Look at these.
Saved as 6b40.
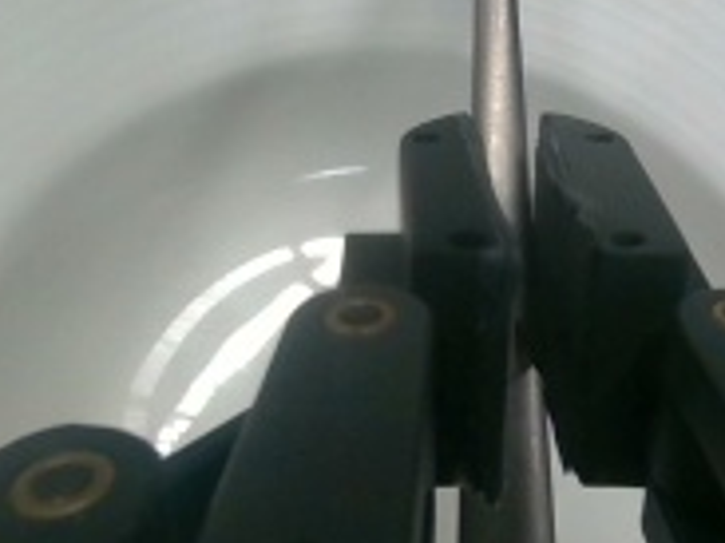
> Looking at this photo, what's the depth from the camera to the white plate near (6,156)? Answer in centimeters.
14 cm
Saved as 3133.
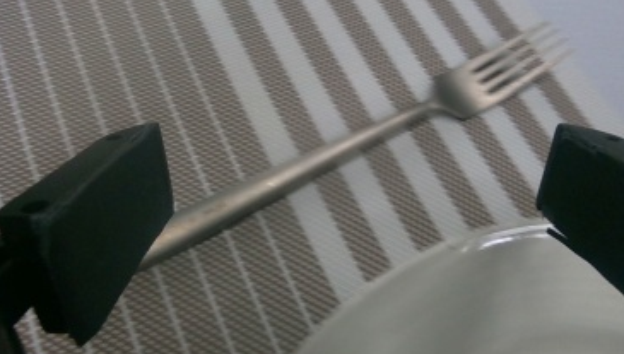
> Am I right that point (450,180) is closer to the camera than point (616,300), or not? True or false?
false
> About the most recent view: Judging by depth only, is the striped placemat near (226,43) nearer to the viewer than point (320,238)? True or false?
false
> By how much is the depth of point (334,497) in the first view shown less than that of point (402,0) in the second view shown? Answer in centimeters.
11 cm
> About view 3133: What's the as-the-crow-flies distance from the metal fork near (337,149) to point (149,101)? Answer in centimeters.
8 cm
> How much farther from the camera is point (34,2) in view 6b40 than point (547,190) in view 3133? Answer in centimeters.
5 cm
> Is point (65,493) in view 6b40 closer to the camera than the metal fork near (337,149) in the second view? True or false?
true
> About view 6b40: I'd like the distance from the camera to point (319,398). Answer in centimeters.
7 cm
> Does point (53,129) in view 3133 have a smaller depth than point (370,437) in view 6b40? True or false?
false
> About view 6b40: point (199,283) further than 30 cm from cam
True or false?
false
